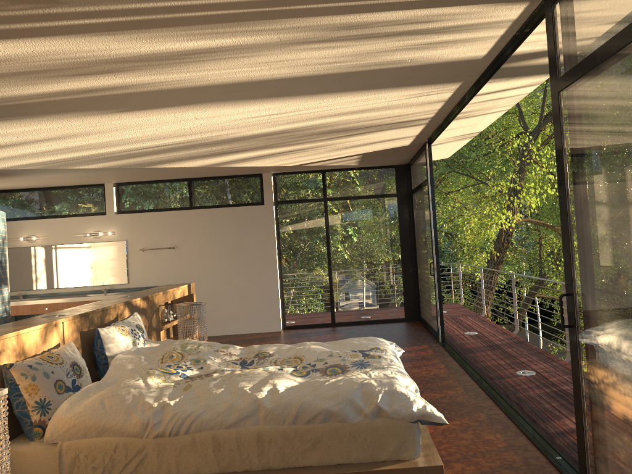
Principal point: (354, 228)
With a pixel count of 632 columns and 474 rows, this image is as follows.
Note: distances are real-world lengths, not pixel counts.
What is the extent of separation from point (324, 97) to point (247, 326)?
5.55 metres

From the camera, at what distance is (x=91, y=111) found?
2.90 m

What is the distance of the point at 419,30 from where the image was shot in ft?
9.19

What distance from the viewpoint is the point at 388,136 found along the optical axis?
5.74m

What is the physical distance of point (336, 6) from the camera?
2.29 m

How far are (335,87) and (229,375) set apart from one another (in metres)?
1.87

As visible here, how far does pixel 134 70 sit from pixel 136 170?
261cm

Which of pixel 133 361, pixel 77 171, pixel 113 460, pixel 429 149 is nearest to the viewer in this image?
pixel 113 460

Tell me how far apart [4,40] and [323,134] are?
3.10 m

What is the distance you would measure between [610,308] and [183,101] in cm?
243

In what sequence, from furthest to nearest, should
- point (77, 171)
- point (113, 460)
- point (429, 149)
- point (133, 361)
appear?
point (429, 149), point (77, 171), point (133, 361), point (113, 460)

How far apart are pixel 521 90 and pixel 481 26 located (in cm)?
221

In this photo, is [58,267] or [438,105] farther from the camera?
[58,267]

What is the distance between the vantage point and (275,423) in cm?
262

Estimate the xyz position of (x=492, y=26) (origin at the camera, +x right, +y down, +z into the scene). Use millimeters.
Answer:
(757, -1109, 2987)

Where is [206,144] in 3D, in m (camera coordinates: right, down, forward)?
(-1.15, -0.66, 4.25)

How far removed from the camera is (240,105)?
3.42m

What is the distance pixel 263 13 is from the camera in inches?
86.7

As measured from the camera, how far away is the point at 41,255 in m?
8.42

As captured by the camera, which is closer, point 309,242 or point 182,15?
point 182,15

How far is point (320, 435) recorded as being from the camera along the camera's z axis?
2591 millimetres

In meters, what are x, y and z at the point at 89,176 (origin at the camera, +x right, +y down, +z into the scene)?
(-2.77, -0.55, 5.72)

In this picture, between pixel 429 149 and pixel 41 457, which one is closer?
pixel 41 457
